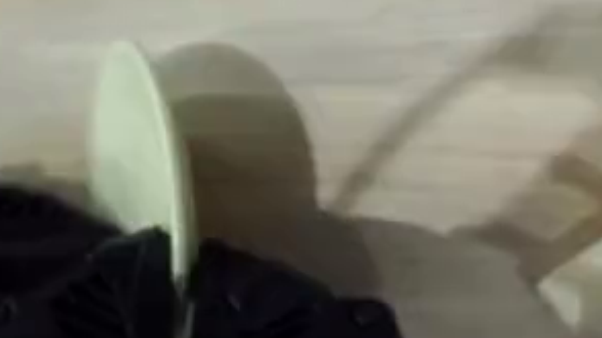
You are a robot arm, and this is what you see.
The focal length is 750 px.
Compute the depth difference, the surface at (39, 74) minus the surface at (445, 21). (in cm)
5.2 cm farther.

which one is more distant the surface at (136, 52) or the surface at (320, 220)
The surface at (320, 220) is further away.

what is distance of the surface at (332, 169) to the camera
(in cm)
About 25.2 cm from the camera.

I want to know how far the surface at (547, 183) is from the camera. (in cm)
23.1 cm.

Work out how far the surface at (398, 214) is from the camera's viewpoint. (in cm)
24.5 cm, roughly.

Tell me the distance between the surface at (320, 220) and the surface at (445, 21). (in cm)
About 7.3 cm, straight-line.

